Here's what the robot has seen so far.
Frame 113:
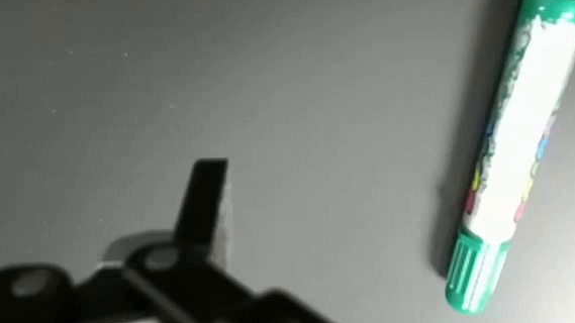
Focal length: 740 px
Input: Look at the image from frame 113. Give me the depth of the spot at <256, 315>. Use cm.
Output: 9.6
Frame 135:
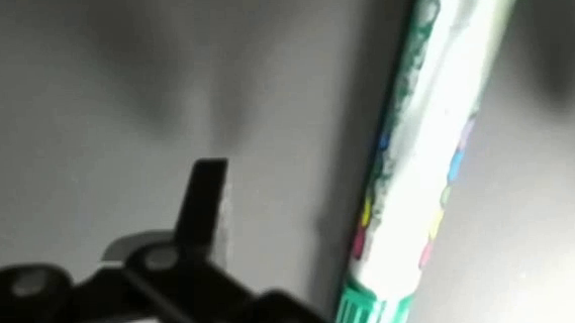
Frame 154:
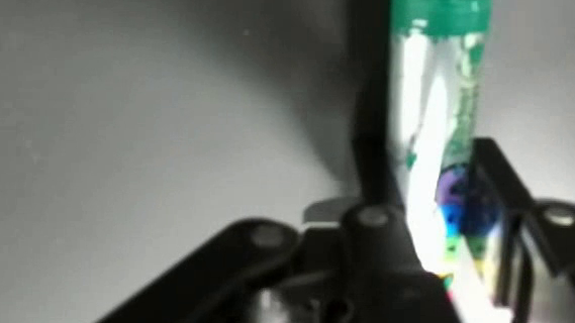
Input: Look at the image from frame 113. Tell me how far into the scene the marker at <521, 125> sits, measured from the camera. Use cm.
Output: 22.2
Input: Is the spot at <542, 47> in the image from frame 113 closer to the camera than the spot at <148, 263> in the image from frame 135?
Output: no
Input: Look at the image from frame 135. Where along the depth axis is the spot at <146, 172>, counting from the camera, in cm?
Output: 17.5
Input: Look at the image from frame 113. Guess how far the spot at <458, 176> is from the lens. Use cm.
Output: 25.0
